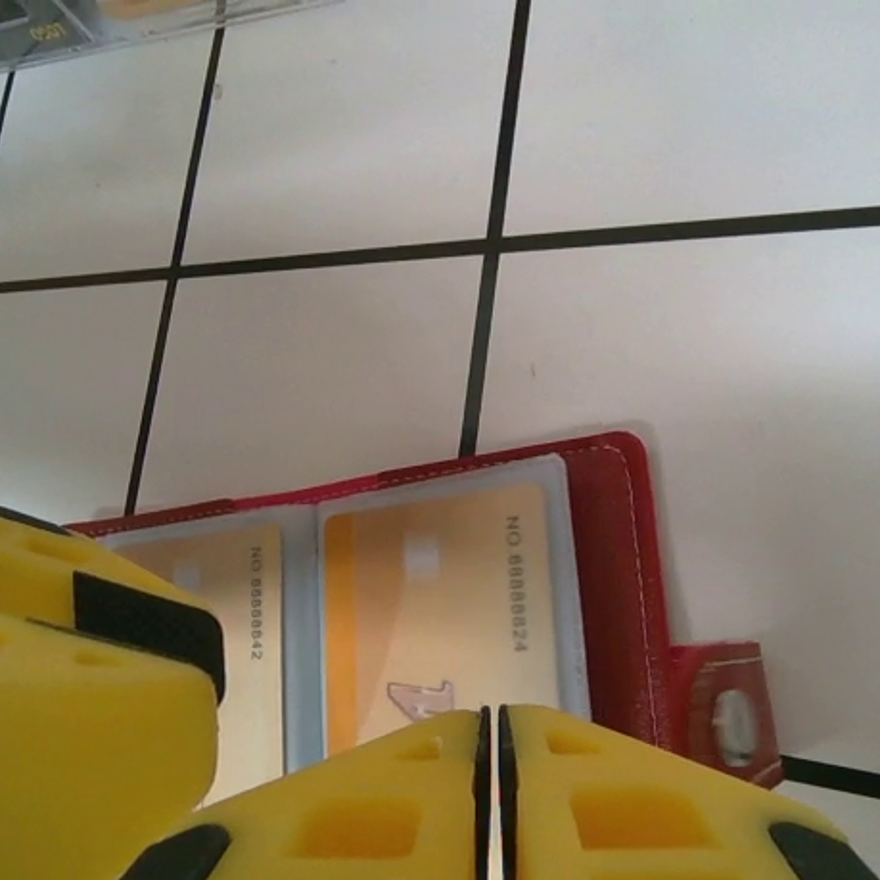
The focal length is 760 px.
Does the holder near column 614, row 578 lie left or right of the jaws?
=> right
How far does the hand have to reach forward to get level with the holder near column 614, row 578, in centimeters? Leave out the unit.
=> 5.1
